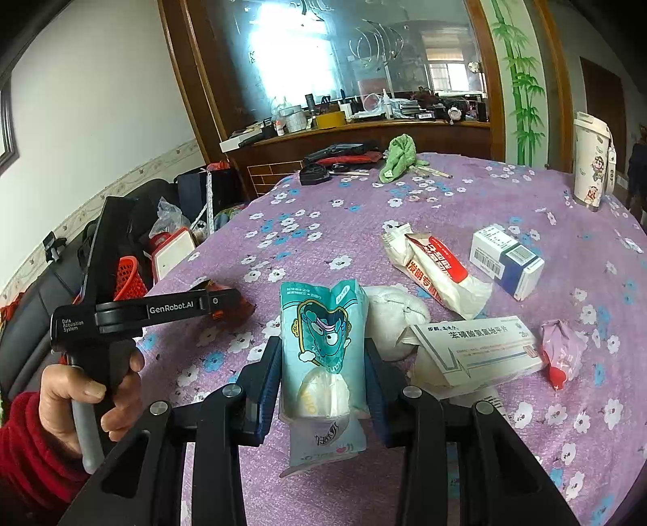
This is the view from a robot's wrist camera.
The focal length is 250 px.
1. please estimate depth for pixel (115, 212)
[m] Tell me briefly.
The camera sees pixel (115, 212) at a depth of 0.129 m.
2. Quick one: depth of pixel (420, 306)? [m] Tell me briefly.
Along the camera's viewing axis, pixel (420, 306) is 0.147 m out.
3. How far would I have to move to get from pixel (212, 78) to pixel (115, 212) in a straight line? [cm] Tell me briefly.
From pixel (212, 78) to pixel (115, 212) it is 132.4 cm.
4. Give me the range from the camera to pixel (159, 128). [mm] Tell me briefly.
From the lens, pixel (159, 128) is about 1146 mm away.
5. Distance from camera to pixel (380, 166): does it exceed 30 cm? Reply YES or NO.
YES
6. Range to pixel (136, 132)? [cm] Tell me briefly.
In this image, the depth of pixel (136, 132) is roughly 102.7 cm.
